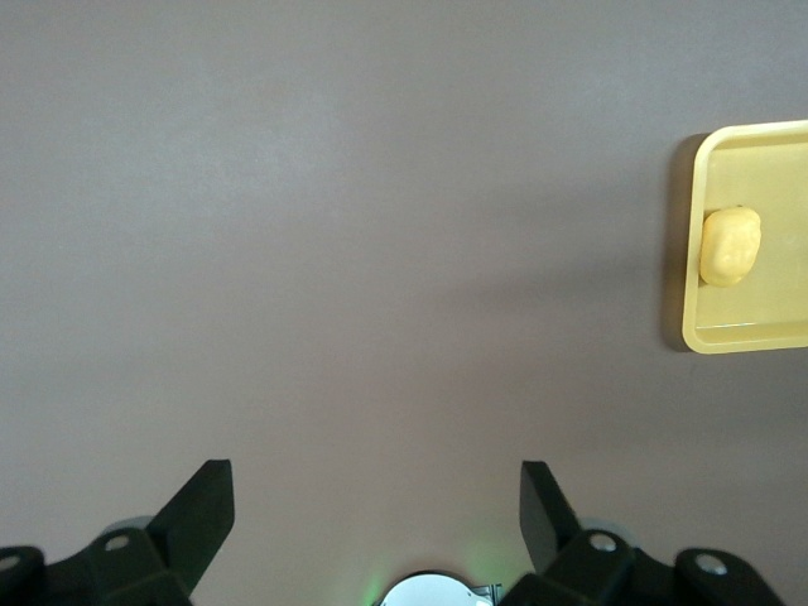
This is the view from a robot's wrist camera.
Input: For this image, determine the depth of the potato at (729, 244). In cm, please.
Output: About 54.2cm
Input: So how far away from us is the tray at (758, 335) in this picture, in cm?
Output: About 60.1cm
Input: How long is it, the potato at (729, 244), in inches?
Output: About 3.6in
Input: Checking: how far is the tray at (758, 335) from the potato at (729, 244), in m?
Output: About 0.142m
